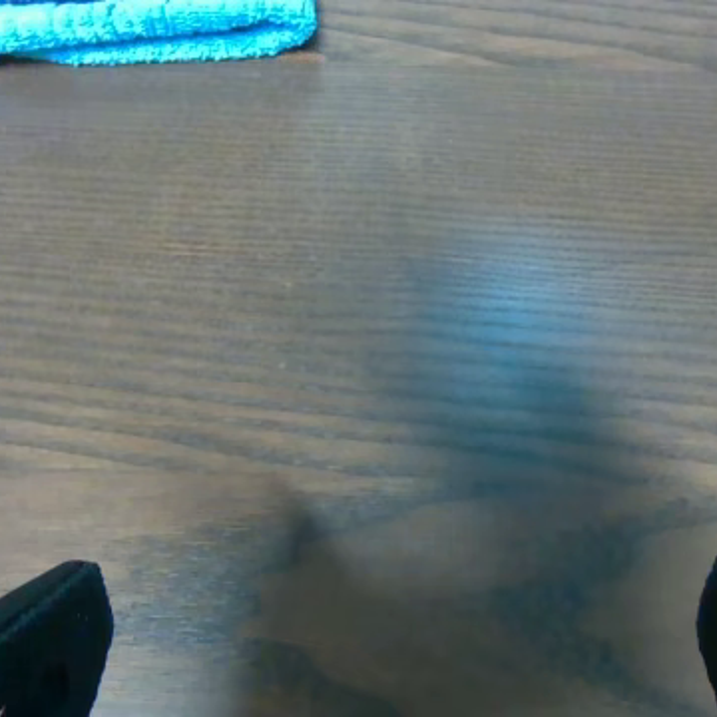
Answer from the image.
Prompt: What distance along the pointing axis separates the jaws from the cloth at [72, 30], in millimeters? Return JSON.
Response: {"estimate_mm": 211}

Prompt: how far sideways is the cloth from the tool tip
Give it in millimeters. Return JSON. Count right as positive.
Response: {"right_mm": -125}

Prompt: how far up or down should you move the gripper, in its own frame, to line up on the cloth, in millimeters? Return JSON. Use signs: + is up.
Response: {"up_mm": 77}

